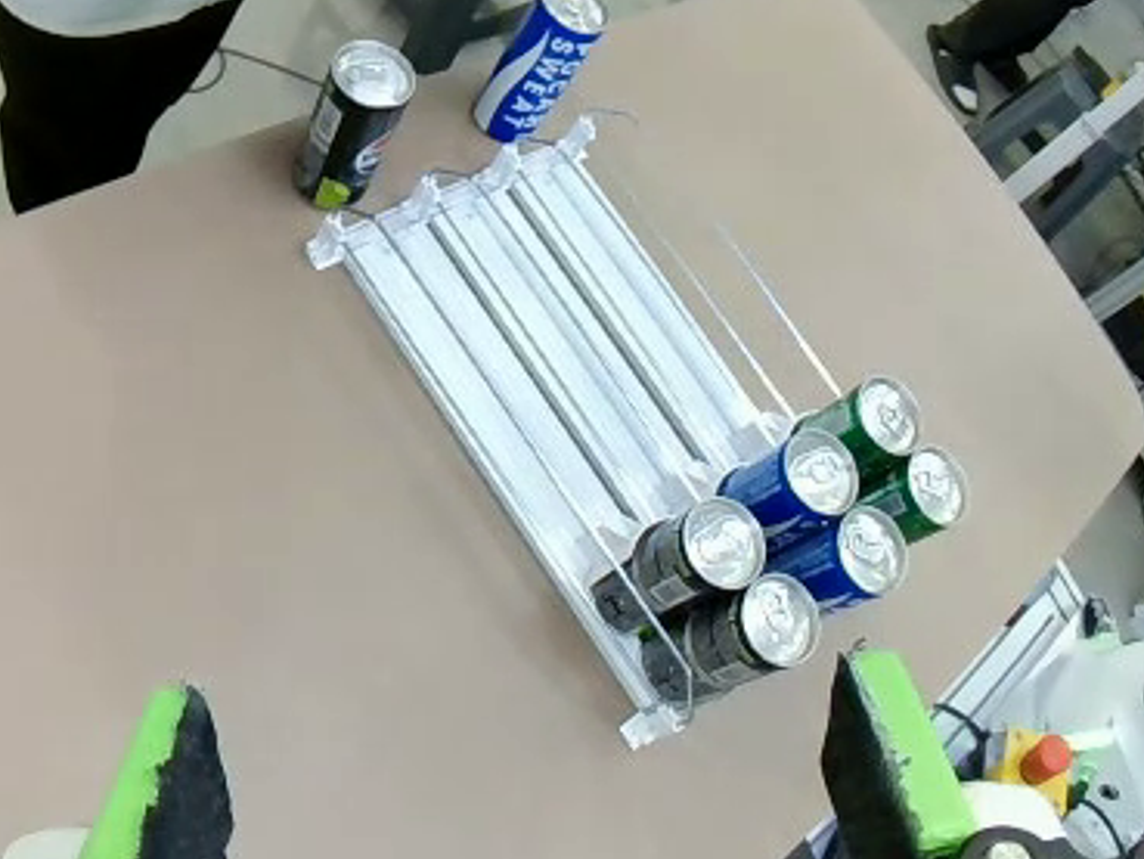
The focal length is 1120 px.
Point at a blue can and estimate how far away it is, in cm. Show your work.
Location: (801, 485)
Opposite edges: (755, 514), (849, 453)
Size in pixels = √((849 − 755)² + (514 − 453)²) = 112 px
Real size ≈ 6.5 cm
Distance = focal length × real size ÷ size in pixels = 1120 × 6.5 ÷ 112 = 65.0 cm
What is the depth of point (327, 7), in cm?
201.0
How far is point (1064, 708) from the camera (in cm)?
92.9
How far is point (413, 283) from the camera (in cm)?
73.0
